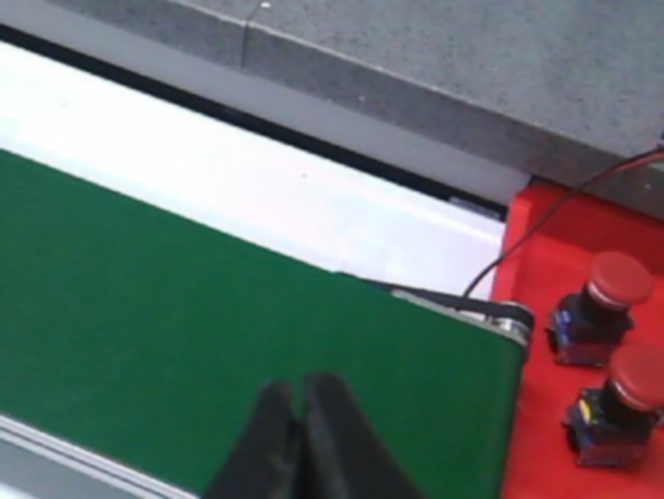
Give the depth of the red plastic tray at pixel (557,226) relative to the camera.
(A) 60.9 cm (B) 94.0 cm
(A) 60.9 cm
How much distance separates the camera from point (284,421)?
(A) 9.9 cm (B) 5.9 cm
(A) 9.9 cm
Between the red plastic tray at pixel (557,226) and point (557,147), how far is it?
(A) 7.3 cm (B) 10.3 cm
(A) 7.3 cm
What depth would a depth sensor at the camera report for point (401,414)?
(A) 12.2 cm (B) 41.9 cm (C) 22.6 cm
(B) 41.9 cm
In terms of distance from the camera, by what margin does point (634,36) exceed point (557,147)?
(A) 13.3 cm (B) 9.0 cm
(B) 9.0 cm
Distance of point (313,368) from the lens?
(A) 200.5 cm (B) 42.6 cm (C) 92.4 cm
(B) 42.6 cm
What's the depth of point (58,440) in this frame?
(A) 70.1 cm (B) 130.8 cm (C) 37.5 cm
(C) 37.5 cm
